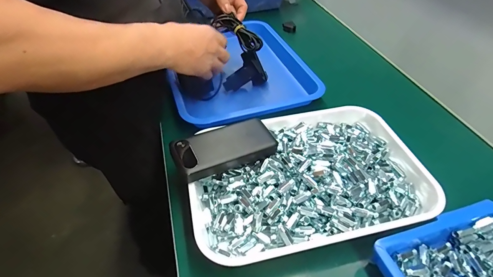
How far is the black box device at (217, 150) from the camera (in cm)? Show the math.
Endpoints: (175, 164), (271, 133)
Actual size ≈ 15.5 cm
Size in the image = √((271 − 175)² + (164 − 133)²) = 101 px
Focal length ≈ 290 px
Distance from the camera = focal length × actual size ÷ size in the image = 290 × 15.5 ÷ 101 = 44.5 cm
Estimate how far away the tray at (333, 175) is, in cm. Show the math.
Endpoints: (193, 235), (433, 176)
Actual size ≈ 38.0 cm
Size in the image = √((433 − 193)² + (235 − 176)²) = 247 px
Distance from the camera = focal length × actual size ÷ size in the image = 290 × 38.0 ÷ 247 = 44.6 cm
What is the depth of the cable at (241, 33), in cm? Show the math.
Endpoints: (216, 16), (259, 50)
Actual size ≈ 11.0 cm
Size in the image = √((259 − 216)² + (50 − 16)²) = 55 px
Distance from the camera = focal length × actual size ÷ size in the image = 290 × 11.0 ÷ 55 = 58.0 cm
